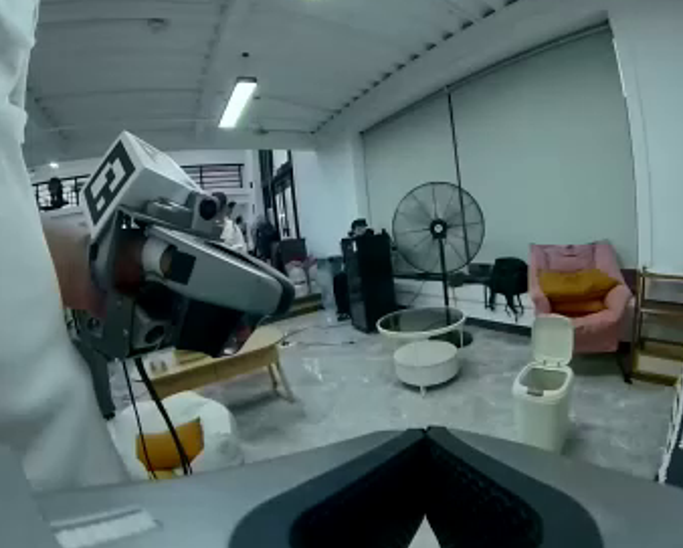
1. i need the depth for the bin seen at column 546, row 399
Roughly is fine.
The bin seen at column 546, row 399 sits 89 cm from the camera.
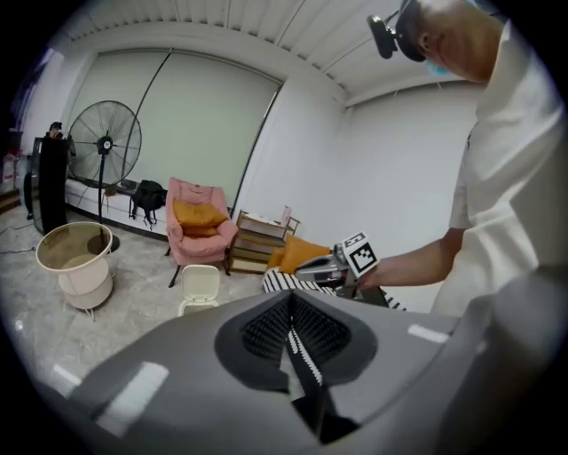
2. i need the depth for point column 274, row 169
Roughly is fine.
Point column 274, row 169 sits 165 cm from the camera.
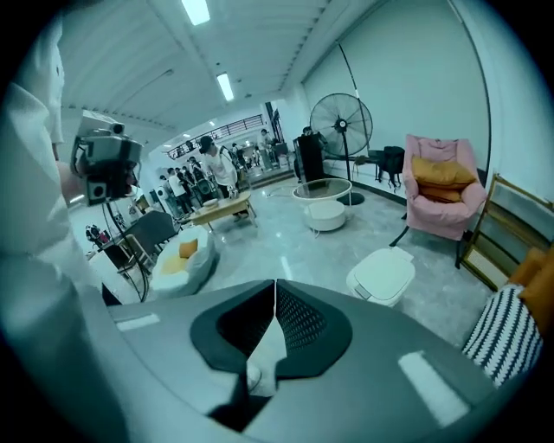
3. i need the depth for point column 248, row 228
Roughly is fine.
Point column 248, row 228 sits 192 cm from the camera.
